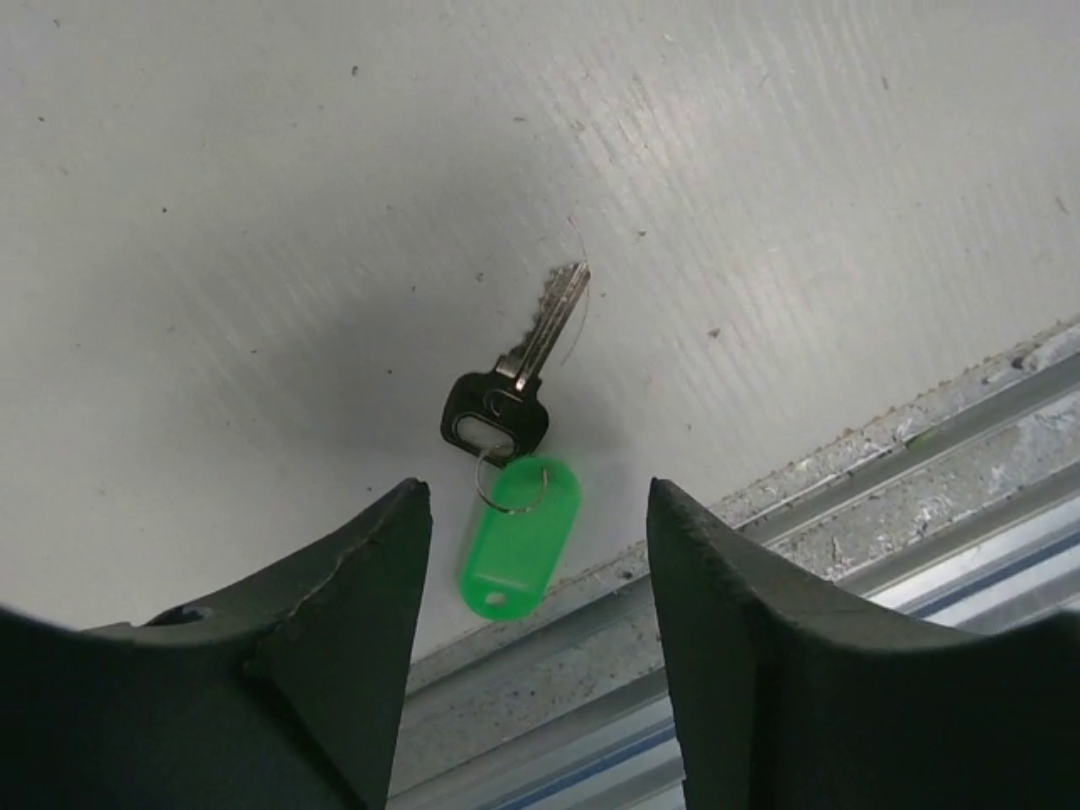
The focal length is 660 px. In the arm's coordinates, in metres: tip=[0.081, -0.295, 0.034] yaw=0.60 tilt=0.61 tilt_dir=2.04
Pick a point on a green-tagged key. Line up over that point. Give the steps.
Green-tagged key: at (515, 552)
Where the gripper would land: (537, 471)
Offset right in the image ≈ -0.005 m
Offset up in the image ≈ -0.022 m
Image right, in the arm's axes = (cos(yaw), sin(yaw)) = (cos(0.60), sin(0.60)) = (0.825, 0.565)
Image up, in the arm's axes = (-sin(yaw), cos(yaw)) = (-0.565, 0.825)
Move = offset right * image right + offset up * image up = -0.005 * (0.825, 0.565) + (-0.022) * (-0.565, 0.825) = (0.008, -0.021) m
Goal = tip + move = (0.081, -0.295) + (0.008, -0.021) = (0.089, -0.316) m
Distance to move = sqrt(0.008^2 + (-0.021)^2) = 0.022 m
Lined up before the move (within 0.02 m)? 0.022 >= 0.02, so no
